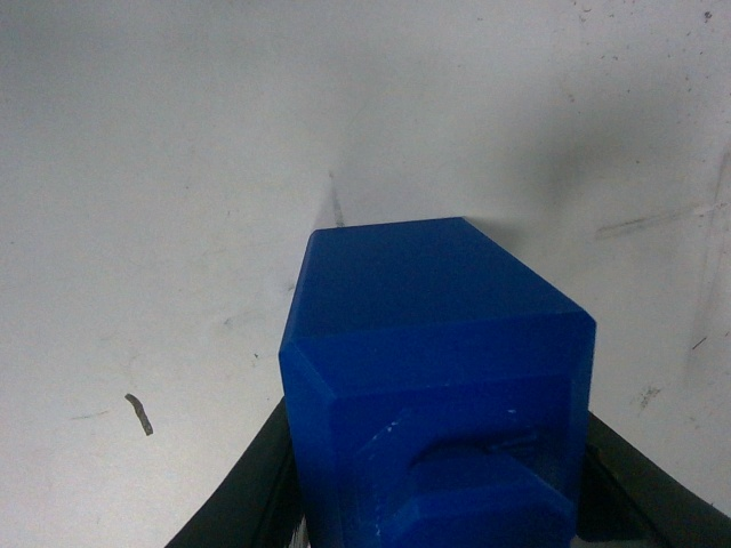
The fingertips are 0.041 meters off the table.
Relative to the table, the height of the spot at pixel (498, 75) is 0.000 meters.
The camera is 0.129 meters above the table.
